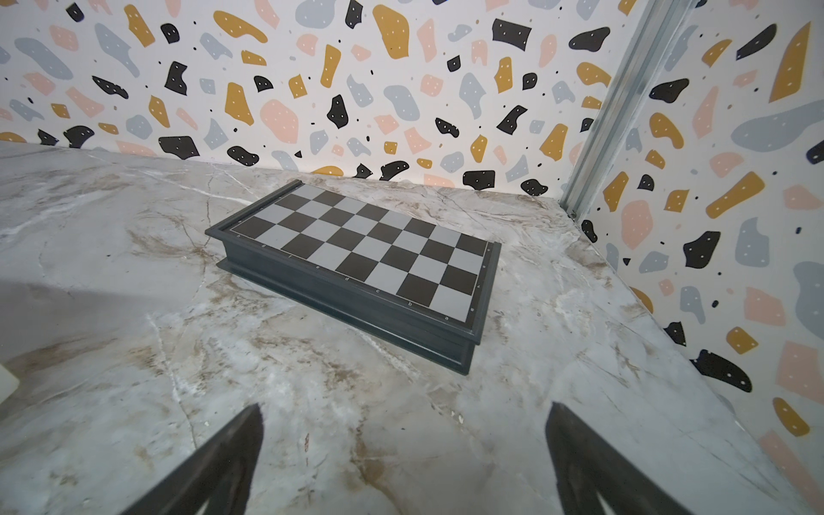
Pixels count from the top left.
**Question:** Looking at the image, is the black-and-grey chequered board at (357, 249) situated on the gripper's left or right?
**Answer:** Left for the black-and-grey chequered board at (357, 249).

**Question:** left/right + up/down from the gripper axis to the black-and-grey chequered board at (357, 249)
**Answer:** It's 0.047 m to the left and 0.024 m down.

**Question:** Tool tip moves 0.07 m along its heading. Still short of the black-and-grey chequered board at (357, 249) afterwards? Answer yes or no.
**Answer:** Yes

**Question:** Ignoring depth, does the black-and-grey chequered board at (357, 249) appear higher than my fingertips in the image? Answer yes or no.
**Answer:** Yes.

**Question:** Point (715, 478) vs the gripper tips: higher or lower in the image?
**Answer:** In the image, point (715, 478) appears lower than the gripper tips.

